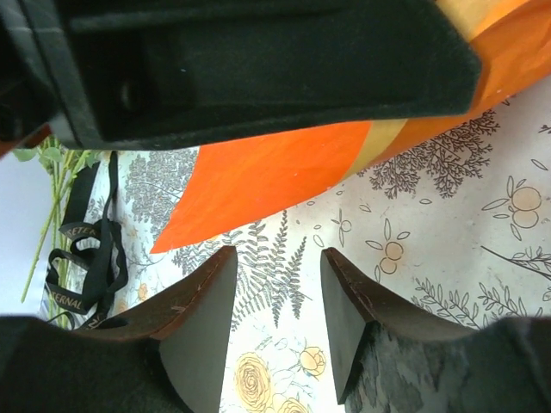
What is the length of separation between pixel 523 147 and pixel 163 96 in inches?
5.54

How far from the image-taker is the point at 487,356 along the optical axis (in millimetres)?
36

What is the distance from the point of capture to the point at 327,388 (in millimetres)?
200

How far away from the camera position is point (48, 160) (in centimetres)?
52.2

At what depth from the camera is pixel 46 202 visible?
0.600 m

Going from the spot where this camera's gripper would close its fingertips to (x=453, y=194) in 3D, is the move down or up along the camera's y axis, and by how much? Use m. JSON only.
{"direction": "up", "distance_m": 0.025}

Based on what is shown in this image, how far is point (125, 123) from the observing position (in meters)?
0.076

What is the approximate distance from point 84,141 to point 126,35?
0.022m

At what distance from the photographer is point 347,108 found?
0.264 feet

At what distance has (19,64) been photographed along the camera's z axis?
6.4 centimetres

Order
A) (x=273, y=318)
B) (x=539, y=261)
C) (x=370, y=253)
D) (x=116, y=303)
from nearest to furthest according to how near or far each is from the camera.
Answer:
(x=539, y=261)
(x=370, y=253)
(x=273, y=318)
(x=116, y=303)

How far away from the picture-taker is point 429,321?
76mm

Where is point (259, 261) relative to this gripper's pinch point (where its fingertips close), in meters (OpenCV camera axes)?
(-0.012, 0.017, 0.102)

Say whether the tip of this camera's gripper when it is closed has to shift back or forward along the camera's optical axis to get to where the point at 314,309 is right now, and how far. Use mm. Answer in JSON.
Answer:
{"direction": "forward", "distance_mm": 64}

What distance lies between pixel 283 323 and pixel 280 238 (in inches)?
2.08

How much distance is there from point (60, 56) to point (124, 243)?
0.379 m

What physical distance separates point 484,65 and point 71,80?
0.082 m

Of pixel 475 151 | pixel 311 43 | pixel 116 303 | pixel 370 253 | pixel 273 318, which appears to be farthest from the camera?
pixel 116 303

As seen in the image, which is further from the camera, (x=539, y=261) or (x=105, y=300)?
(x=105, y=300)

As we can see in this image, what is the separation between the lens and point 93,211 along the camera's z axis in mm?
496

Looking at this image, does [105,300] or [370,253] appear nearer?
[370,253]

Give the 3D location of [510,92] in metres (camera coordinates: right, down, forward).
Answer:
(0.059, -0.028, 0.092)

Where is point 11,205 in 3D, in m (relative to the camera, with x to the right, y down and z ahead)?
(-0.404, -0.002, 0.568)

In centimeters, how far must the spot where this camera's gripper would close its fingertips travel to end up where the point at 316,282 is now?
7.3

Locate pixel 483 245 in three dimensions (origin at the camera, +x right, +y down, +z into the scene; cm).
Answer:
(8.7, 1.6, 15.4)

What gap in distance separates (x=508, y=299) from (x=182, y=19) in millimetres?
152

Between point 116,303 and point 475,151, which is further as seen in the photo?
point 116,303
